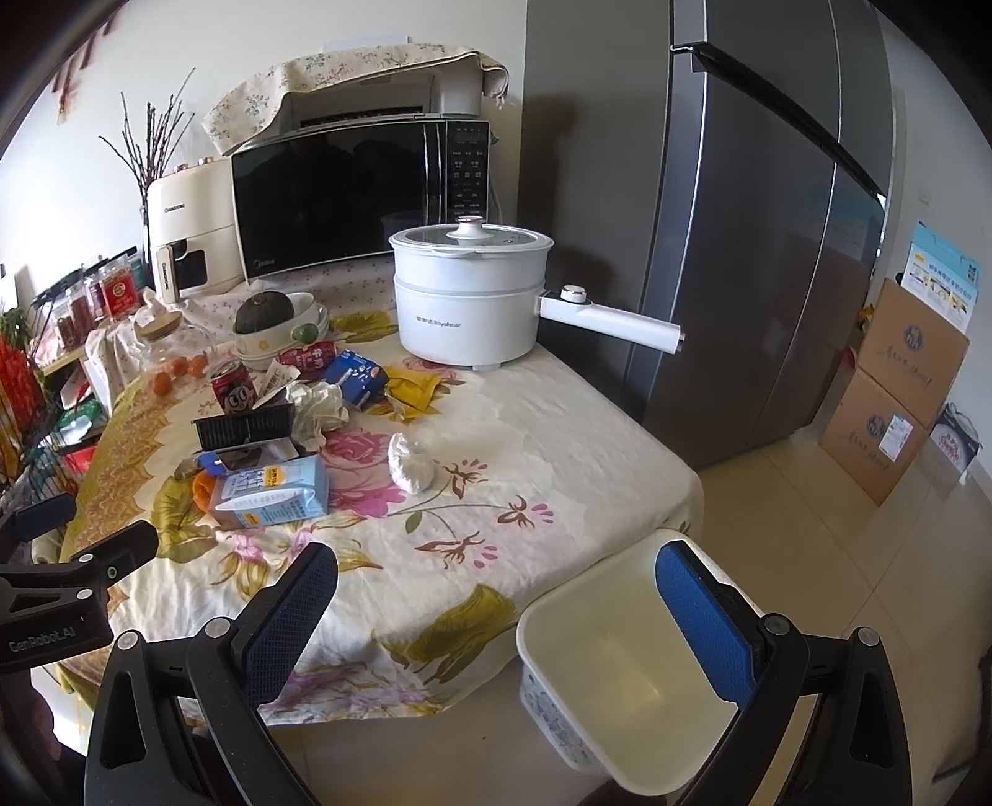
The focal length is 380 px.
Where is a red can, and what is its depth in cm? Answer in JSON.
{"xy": [233, 388], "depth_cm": 37.7}
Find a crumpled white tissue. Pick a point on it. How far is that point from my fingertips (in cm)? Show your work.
Where the fingertips would meet: at (501, 541), depth ≈ 12.9 cm
Crumpled white tissue: at (410, 467), depth ≈ 33.3 cm
Forward = object depth - fingertip depth = 33.3 - 12.9 = 20.4 cm
Right of the fingertips ≈ -8.0 cm
Down from the fingertips ≈ -0.9 cm
Straight-line distance = √(forward² + right² + down²) = √(20.4² + (-8.0)² + (-0.9)²) = 21.9 cm
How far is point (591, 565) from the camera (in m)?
0.319
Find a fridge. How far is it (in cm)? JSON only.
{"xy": [763, 248], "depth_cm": 44.9}
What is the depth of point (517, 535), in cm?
31.8
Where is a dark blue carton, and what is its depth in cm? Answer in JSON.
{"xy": [357, 376], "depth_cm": 44.7}
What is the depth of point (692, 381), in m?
0.579
